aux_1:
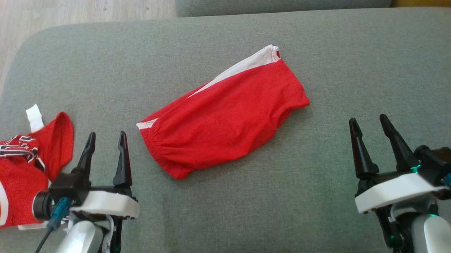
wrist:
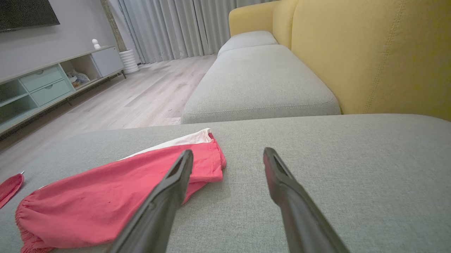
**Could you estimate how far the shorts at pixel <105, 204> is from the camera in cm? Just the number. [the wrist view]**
23.8

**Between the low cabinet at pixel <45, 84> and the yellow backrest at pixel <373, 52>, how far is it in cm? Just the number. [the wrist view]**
257.3

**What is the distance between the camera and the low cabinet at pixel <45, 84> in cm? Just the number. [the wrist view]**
168.7

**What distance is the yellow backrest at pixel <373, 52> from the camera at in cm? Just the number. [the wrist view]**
43.5

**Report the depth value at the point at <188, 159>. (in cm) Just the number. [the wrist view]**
10.0

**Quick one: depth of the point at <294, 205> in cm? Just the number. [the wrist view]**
7.0

